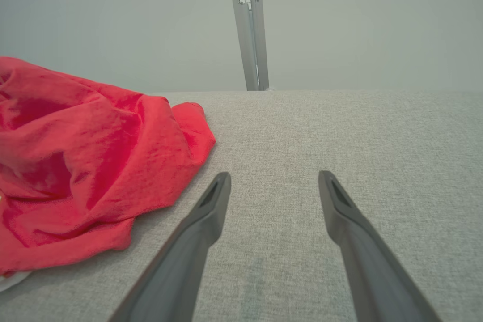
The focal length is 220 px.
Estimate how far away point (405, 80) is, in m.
0.597
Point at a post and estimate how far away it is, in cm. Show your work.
Pixel: (251, 44)
Endpoints: (239, 46), (265, 44)
Span in pixels = sqrt((265 - 239)^2 + (46 - 44)^2) = 26 px
Real span ≈ 7.4 cm
Depth = focal length * real span / span in pixels = 220 * 7.4 / 26 = 62.6 cm
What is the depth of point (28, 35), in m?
0.692
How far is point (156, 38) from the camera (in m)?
0.633
